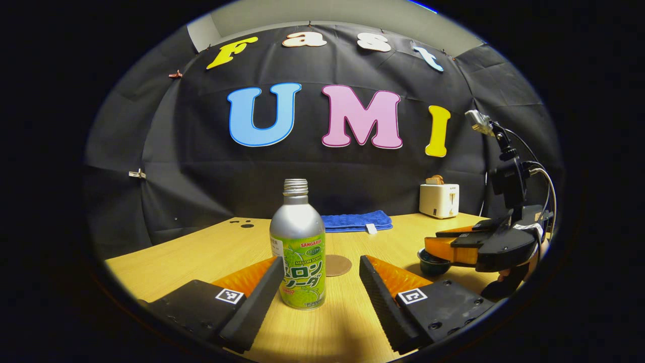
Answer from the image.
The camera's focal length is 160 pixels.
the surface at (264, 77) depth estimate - 52 cm
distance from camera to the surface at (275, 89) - 53 cm
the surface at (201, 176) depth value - 57 cm
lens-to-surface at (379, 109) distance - 56 cm
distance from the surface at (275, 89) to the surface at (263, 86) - 6 cm
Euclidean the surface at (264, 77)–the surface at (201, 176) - 57 cm
